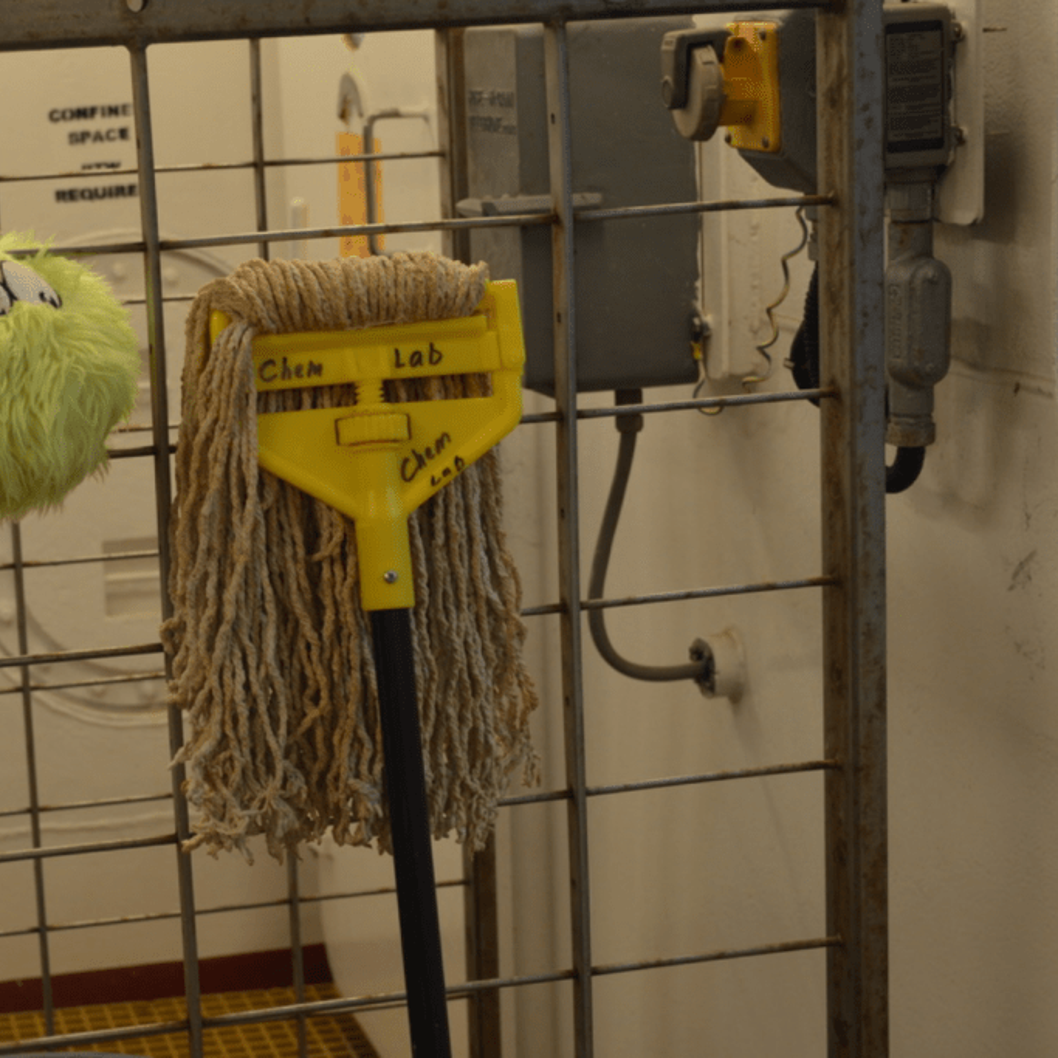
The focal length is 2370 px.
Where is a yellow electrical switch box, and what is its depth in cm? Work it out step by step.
Position in the image: (752, 87)
Endpoints: (748, 22), (753, 149)
Size in pixels = √((753 - 748)² + (149 - 22)²) = 127 px
Real size ≈ 8.6 cm
Depth = focal length · real size / size in pixels = 2370 · 8.6 / 127 = 160.5 cm
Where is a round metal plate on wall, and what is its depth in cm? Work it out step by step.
Position in the image: (92, 535)
Endpoints: (59, 711), (140, 236)
Size in pixels = √((140 - 59)² + (711 - 236)²) = 482 px
Real size ≈ 63.7 cm
Depth = focal length · real size / size in pixels = 2370 · 63.7 / 482 = 313.2 cm
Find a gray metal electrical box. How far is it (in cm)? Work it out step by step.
Position in the image: (604, 180)
Endpoints: (538, 27), (634, 386)
Size in pixels = √((634 - 538)² + (386 - 27)²) = 372 px
Real size ≈ 30.0 cm
Depth = focal length · real size / size in pixels = 2370 · 30.0 / 372 = 191.1 cm
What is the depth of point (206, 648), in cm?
140.1
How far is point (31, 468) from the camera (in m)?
1.357
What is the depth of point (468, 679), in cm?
142.6
